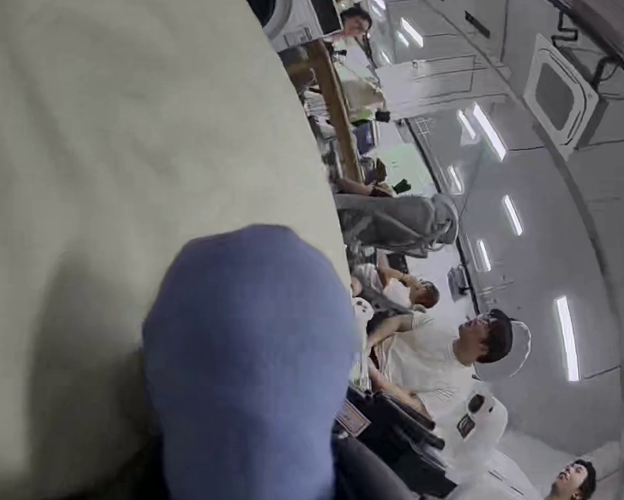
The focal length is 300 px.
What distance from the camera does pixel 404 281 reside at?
2.226m

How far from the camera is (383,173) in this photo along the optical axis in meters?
2.654

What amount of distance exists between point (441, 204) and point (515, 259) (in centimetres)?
639.4

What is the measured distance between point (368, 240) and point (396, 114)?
6.111 metres

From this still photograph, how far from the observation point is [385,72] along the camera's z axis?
19.708ft

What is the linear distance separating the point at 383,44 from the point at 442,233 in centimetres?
769.8

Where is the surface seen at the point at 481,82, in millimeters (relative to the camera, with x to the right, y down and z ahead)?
(4069, -3883, 5724)

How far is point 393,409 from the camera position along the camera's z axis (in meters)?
0.195

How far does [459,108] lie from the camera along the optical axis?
6424 millimetres

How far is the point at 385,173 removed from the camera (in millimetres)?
2670

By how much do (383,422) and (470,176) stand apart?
8.666 m

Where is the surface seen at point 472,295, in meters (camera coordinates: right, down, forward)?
(4.074, 1.001, 6.929)

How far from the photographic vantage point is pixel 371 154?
2311mm

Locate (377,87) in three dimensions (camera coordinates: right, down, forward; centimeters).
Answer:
(36.1, -82.6, 140.4)

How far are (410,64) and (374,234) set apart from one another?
20.745 ft

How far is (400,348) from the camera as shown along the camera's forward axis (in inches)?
53.34

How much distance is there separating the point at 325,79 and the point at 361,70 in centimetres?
28.7

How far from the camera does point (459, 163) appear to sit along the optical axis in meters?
7.658
